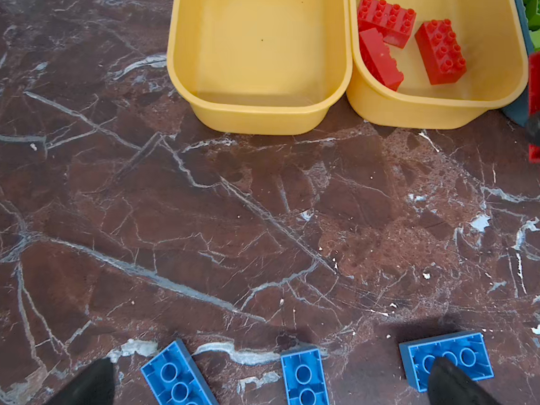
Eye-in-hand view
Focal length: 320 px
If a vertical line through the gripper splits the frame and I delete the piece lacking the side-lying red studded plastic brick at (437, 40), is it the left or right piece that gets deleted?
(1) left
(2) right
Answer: 1
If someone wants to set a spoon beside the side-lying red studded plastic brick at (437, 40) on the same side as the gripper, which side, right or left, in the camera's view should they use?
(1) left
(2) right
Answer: 1
